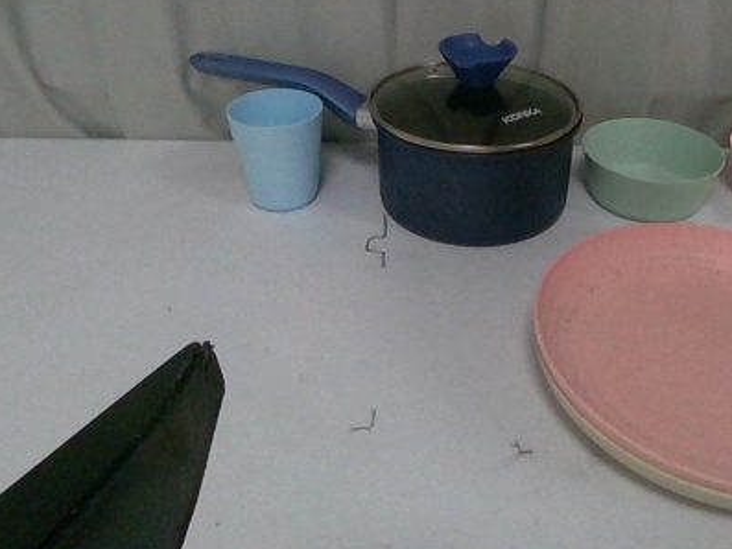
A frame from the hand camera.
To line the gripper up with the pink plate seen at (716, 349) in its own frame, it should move 168 millimetres right and 247 millimetres down.
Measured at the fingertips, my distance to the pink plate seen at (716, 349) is 406 millimetres.
